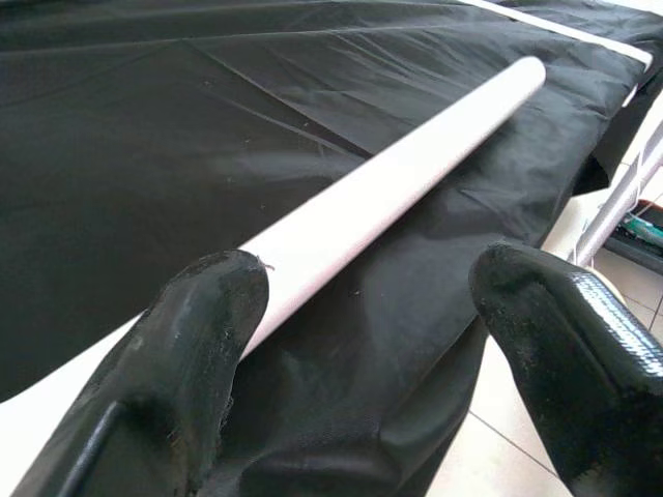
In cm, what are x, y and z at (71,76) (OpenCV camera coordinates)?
(-19.4, -12.6, 30.9)

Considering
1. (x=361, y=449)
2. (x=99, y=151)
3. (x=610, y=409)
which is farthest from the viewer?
(x=99, y=151)

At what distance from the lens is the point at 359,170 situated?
21.3 cm

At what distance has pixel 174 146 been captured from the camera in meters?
0.259

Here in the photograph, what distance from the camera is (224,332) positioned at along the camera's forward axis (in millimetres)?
77

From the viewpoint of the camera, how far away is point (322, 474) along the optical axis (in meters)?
0.149

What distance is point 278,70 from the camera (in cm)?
34.1

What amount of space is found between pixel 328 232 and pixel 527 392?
0.370 feet

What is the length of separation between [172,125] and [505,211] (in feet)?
0.708

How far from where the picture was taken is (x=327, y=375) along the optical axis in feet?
0.553

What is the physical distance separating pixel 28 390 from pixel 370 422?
0.110 metres

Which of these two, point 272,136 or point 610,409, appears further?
point 272,136

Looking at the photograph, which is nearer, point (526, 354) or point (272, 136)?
point (526, 354)

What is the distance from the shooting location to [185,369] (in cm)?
6.2

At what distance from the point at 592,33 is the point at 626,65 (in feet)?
0.291

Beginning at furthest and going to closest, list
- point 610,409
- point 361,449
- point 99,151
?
point 99,151 > point 361,449 > point 610,409

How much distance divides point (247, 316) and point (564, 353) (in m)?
0.060

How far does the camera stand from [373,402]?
0.162 m

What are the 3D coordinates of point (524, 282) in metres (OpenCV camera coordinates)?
(0.036, 0.007, 0.080)

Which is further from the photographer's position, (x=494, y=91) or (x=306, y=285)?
(x=494, y=91)

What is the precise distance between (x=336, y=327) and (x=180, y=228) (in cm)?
9.4

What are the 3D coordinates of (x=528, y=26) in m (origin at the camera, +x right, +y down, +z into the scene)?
(0.225, -0.258, 0.489)

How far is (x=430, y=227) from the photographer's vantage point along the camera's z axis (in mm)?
233
